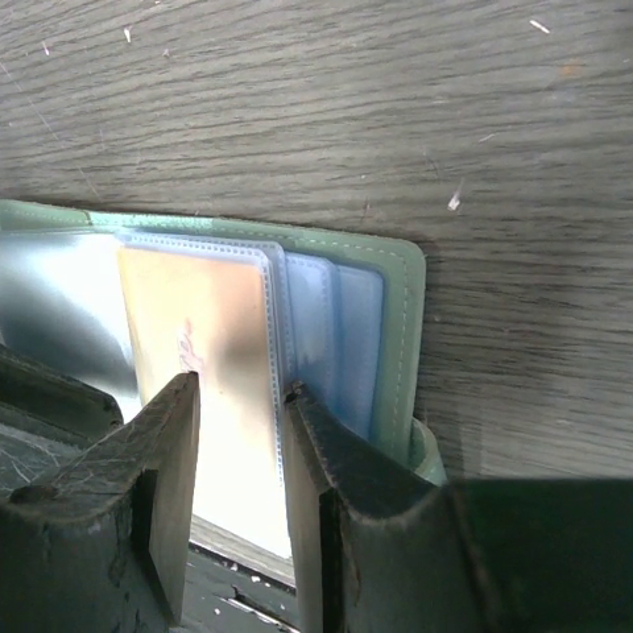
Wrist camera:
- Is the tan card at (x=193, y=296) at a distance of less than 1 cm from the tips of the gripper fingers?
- nope
